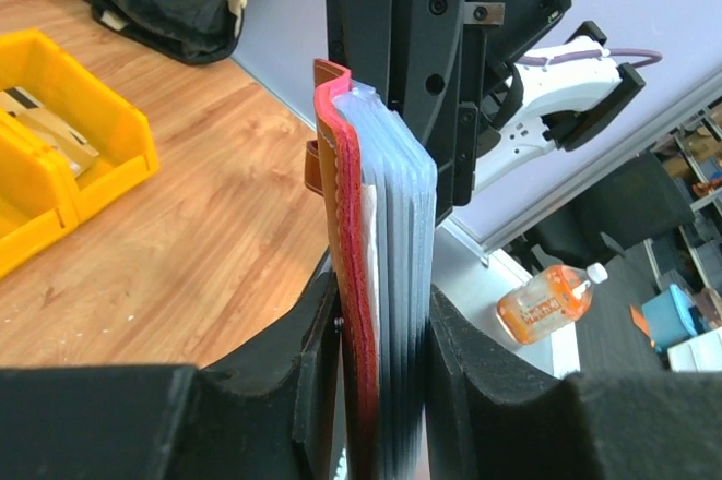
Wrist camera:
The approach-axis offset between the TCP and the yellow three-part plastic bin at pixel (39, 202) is 20 cm.
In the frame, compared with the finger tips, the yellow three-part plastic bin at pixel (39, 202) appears higher.
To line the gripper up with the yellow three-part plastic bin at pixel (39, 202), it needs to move 32 cm to the left.
